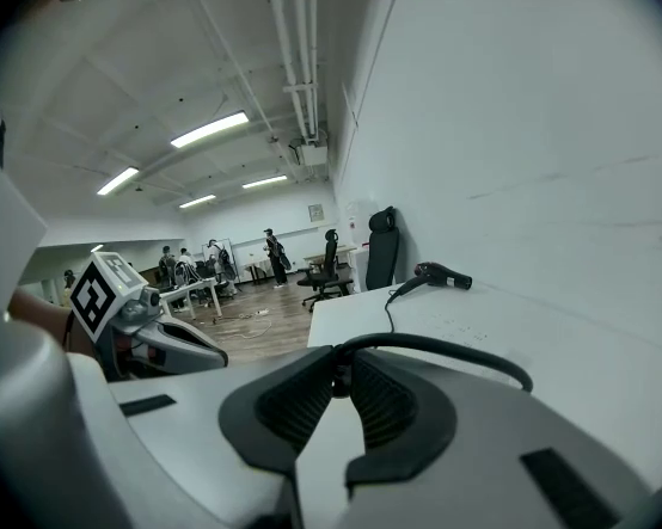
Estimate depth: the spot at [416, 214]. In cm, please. 91.3
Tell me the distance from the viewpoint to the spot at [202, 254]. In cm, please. 494.7
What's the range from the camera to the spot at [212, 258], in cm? 436.7
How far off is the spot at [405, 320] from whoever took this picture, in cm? 44.6
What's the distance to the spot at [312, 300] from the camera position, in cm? 317.6
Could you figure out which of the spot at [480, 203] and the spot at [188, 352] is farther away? spot at [480, 203]
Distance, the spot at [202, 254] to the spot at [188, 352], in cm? 610.7
